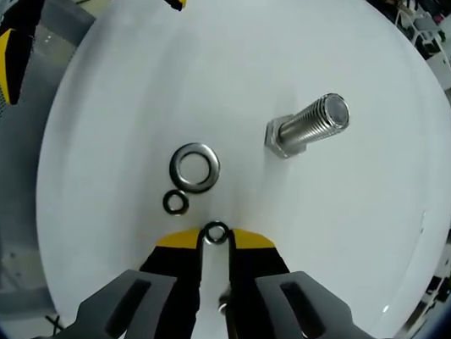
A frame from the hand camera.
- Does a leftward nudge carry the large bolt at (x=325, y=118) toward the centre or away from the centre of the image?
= toward the centre
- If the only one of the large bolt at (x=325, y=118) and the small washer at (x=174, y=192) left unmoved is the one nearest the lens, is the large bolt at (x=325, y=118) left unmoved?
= yes
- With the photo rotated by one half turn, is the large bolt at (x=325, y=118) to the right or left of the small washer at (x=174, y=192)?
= left
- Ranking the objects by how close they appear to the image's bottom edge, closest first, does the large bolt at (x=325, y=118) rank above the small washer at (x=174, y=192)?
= no
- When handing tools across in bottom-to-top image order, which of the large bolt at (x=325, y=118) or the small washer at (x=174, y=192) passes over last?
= the large bolt
